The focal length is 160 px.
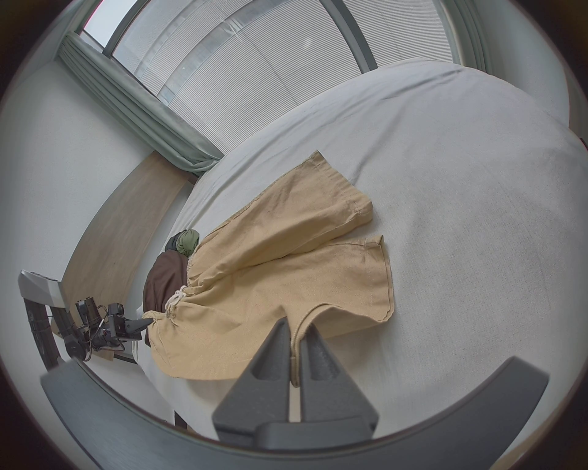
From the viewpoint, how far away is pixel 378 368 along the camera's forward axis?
114 millimetres

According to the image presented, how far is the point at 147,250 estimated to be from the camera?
79.0cm

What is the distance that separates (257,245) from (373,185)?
0.205 metres

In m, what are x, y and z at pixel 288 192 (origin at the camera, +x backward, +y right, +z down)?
(-0.326, -0.010, -0.088)

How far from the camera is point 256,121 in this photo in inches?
41.27

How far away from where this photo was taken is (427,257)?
0.140m

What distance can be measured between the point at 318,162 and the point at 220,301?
348 millimetres

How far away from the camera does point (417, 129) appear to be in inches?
8.97

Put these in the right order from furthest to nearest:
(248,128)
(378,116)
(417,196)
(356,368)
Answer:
(248,128) > (378,116) > (417,196) > (356,368)

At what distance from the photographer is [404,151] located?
22.2 centimetres

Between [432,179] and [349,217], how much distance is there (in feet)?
0.449

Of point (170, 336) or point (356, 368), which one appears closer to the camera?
point (356, 368)

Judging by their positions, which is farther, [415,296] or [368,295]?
[368,295]

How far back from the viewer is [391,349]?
0.389ft

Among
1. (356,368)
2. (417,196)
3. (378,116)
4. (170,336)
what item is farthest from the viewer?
(378,116)

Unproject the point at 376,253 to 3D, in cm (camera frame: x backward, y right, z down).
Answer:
(-17.5, 9.7, 2.1)

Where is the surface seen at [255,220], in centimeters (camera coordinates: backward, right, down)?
(-33.8, -8.2, -3.2)

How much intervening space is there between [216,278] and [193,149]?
1278 millimetres

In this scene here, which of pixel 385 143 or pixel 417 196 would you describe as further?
pixel 385 143

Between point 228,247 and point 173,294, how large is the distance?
0.905 ft

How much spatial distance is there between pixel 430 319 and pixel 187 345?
1.234 ft

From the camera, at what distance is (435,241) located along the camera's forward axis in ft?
0.460

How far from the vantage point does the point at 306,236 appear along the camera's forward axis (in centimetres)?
22.5
